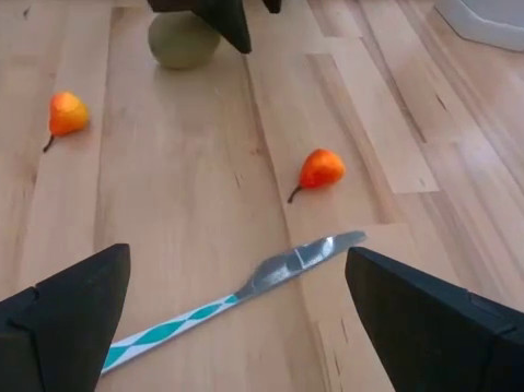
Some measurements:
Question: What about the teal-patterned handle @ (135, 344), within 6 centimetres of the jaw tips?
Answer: No.

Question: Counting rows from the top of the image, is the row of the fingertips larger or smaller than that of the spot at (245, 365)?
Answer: Smaller.

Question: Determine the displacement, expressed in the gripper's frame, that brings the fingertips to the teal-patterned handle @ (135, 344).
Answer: Left by 5.5 centimetres / down by 9.5 centimetres / forward by 6.5 centimetres.

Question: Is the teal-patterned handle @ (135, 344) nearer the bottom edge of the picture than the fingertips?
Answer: Yes.

